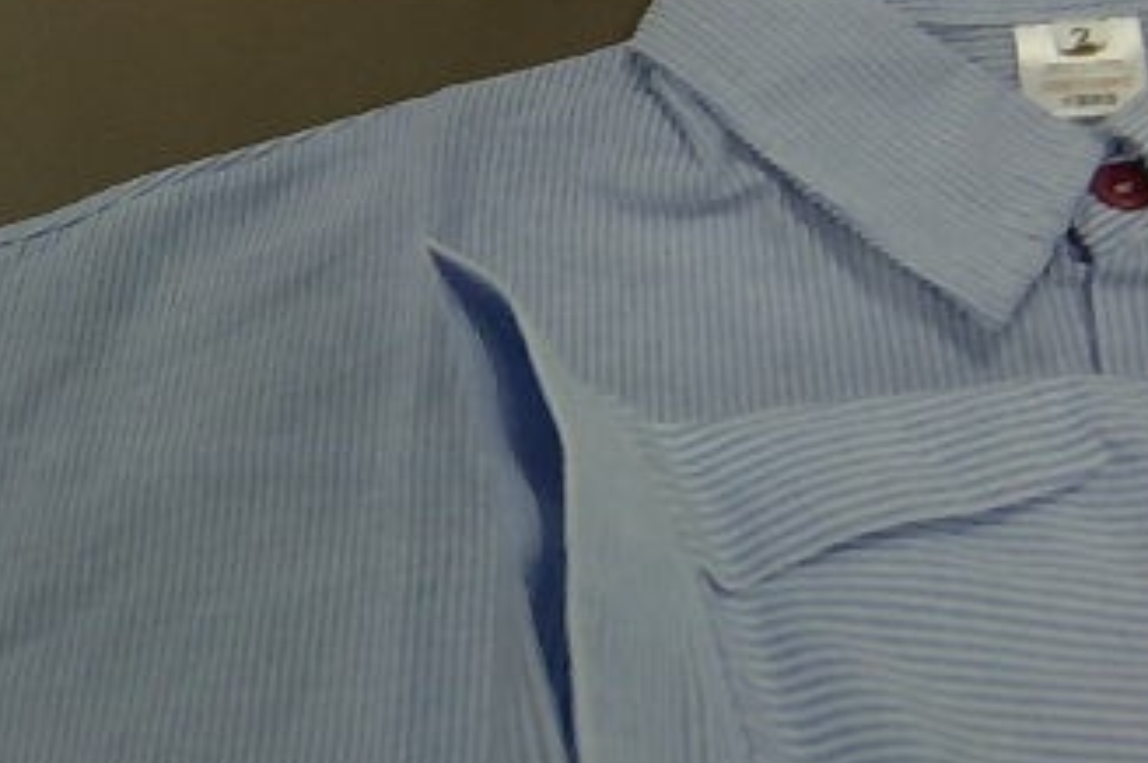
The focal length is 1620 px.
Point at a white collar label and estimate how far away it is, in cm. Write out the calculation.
Pixel: (1083, 54)
Opposite edges: (1016, 76), (1145, 65)
Apparent size = √((1145 − 1016)² + (76 − 65)²) = 129 px
Actual size ≈ 2.7 cm
Depth = focal length × actual size ÷ apparent size = 1620 × 2.7 ÷ 129 = 33.9 cm
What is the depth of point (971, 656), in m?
0.287
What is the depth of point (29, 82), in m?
0.424
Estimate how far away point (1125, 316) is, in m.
0.323
